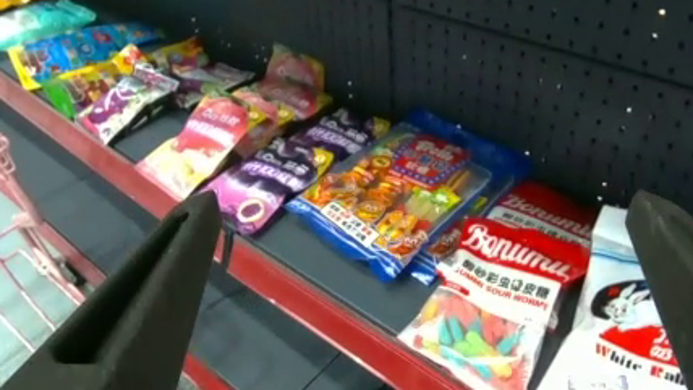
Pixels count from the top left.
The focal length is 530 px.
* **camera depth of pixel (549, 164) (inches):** 24.7
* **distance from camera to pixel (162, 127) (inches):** 31.7
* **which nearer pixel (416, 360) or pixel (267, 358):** pixel (416, 360)
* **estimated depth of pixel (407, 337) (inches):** 19.2
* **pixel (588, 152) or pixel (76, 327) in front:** pixel (76, 327)
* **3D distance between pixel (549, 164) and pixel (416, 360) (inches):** 11.9
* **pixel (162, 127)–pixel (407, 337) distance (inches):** 20.1
